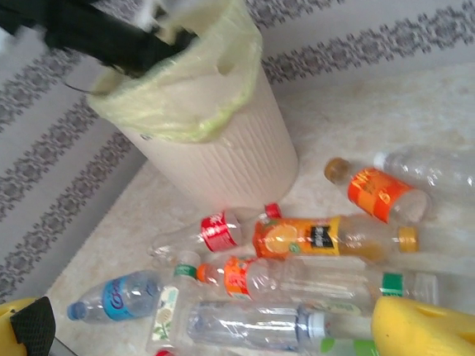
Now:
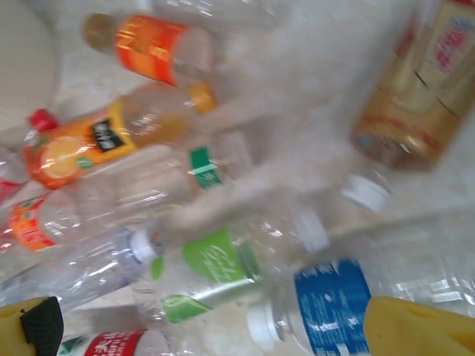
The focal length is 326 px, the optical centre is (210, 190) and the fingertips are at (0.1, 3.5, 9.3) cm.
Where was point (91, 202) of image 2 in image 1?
[288, 277]
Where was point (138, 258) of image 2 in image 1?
[309, 334]
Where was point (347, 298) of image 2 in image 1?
out of view
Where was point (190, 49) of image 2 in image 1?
[409, 203]
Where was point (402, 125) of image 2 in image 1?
out of view
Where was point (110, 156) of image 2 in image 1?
[315, 251]
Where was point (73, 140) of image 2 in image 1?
[295, 230]
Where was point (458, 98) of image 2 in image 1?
out of view
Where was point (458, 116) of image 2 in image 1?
out of view
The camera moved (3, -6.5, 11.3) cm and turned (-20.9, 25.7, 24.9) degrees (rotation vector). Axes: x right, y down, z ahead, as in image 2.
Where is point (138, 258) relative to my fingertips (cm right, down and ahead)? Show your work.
In image 1: (309, 334)
Lens distortion: small
Without the rotation = (309, 334) rotated by (20.9, -25.7, -24.9) degrees = (182, 187)
Shift in y = 187 - 258 = -71 px
Pixels from centre = 187 - 190 = -3 px
Depth = (focal length · move down - pixels from centre · move ahead) / shift = (326 · (-6.5) - (-3) · 11.3) / (-71) = (-2119 - (-33.9)) / (-71) = -2085.1 / (-71) = 29.4 cm
Right of the camera = (x - centre x) · depth / focal length = (138 - 210) · 29.4 / 326 = -6.5 cm
Down from the camera = (y - centre y) · depth / focal length = (258 - 190) · 29.4 / 326 = 6.1 cm
From the fingertips = (right, down, depth) - fingertips = (-6.5, 6.1, 29.4) - (0.1, 3.5, 9.3) = (-6.6, 2.6, 20.1) cm
Would the fingertips close on that exact spot? no
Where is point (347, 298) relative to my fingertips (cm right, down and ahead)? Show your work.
In image 1: out of view, so can't triangulate
Depth by eye ≈ 20.6 cm
Right of the camera = (x - centre x) · depth / focal length = (347 - 210) · 20.6 / 326 = 8.7 cm
Down from the camera = (y - centre y) · depth / focal length = (298 - 190) · 20.6 / 326 = 6.8 cm
From the fingertips = (right, down, depth) - fingertips = (8.7, 6.8, 20.6) - (0.1, 3.5, 9.3) = (8.6, 3.3, 11.3) cm
Would the fingertips close on that exact spot? no
